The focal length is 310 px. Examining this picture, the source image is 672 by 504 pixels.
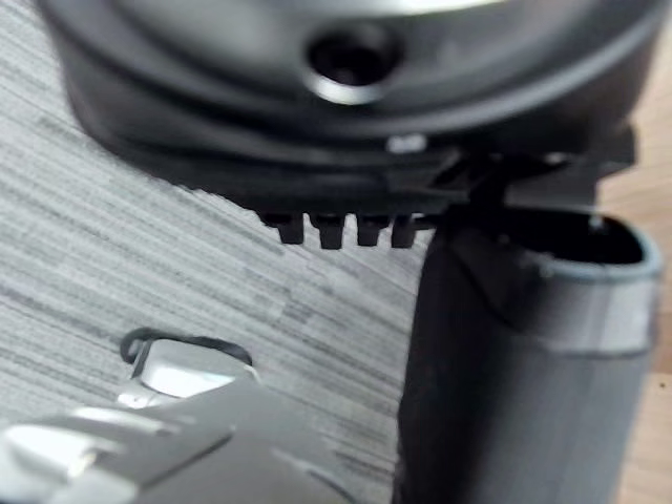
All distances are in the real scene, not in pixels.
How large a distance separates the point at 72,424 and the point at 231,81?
5.55 inches

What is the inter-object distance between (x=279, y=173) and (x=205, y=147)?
0.041 ft

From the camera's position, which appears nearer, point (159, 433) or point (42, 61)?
point (159, 433)

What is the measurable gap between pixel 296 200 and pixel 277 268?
1.771 ft

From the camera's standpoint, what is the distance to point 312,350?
589 mm

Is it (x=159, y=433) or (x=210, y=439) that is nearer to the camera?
(x=159, y=433)

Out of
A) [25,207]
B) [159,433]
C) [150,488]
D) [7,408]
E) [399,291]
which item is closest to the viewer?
[150,488]

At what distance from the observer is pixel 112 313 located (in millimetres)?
472

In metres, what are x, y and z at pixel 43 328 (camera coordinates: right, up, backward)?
(-0.430, -0.078, -0.435)

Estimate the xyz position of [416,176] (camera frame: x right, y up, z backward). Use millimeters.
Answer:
(11, 15, -51)

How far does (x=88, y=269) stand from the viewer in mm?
467

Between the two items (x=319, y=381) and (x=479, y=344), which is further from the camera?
(x=319, y=381)

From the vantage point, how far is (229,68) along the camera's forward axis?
0.044 meters

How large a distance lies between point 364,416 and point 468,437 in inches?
23.71

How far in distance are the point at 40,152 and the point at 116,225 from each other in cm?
14.7

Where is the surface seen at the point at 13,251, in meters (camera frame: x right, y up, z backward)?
(-0.474, 0.030, -0.433)

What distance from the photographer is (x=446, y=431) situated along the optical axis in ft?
0.177

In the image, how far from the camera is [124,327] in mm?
476

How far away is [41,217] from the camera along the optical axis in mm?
452

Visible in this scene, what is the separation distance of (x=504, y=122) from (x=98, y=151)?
0.643 m

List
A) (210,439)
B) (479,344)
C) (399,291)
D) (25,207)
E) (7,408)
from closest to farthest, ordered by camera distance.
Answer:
(479,344) < (210,439) < (7,408) < (25,207) < (399,291)

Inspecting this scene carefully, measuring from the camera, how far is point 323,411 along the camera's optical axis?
0.580m

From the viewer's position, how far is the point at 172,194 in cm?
53.1
